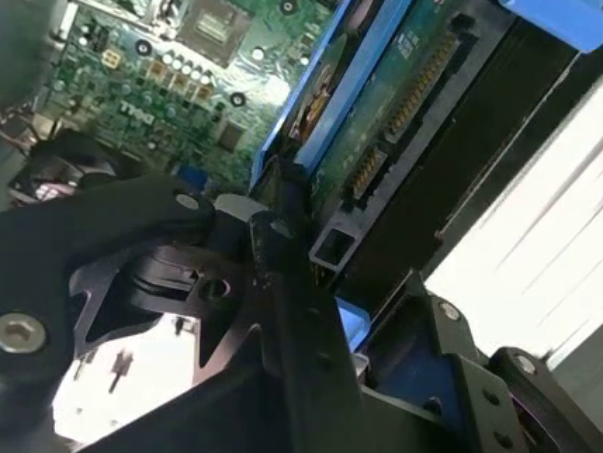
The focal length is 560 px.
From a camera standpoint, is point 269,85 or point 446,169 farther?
point 269,85

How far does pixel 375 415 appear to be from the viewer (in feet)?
0.277

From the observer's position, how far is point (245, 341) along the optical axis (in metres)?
0.093

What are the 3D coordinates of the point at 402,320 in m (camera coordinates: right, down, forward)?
(0.023, 0.021, 0.127)

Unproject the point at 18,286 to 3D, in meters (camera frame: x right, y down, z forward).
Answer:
(-0.037, 0.008, 0.072)

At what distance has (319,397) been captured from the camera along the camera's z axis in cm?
7.3

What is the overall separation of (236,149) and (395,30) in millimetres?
314

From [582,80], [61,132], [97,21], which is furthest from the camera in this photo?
[97,21]

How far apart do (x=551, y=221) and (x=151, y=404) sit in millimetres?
448

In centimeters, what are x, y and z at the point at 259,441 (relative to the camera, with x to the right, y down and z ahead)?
(-0.6, 2.8, 7.2)

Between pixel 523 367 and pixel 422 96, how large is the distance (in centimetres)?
6.0

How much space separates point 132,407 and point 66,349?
589mm

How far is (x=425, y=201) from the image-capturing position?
0.114 m

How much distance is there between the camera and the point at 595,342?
164.0 cm

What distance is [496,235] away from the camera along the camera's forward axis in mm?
496

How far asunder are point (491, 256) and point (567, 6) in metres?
0.439

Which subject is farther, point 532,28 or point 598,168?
point 598,168

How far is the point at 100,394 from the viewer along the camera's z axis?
1.955 ft

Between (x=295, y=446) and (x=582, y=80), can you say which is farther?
(x=582, y=80)

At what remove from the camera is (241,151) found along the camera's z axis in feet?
1.426

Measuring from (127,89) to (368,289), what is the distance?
33.0 cm

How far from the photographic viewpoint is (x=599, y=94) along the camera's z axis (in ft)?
1.422

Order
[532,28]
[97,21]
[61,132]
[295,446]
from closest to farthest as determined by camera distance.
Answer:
[295,446] → [532,28] → [61,132] → [97,21]
